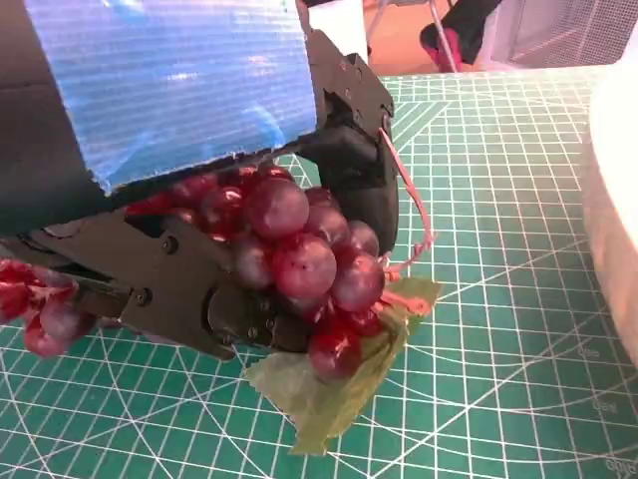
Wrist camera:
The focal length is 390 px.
Find the distance between the spot at pixel (x=303, y=409) and the camera.

The range from the camera to the spot at pixel (x=303, y=409) is 4.9 in.

Find the distance between the spot at pixel (x=489, y=59) and the camera.

The range from the camera to the spot at pixel (x=489, y=59) is 76.8 in.

Find the distance between the spot at pixel (x=499, y=348) and the camera.

The range from the camera to the spot at pixel (x=499, y=348) is 5.4 in.

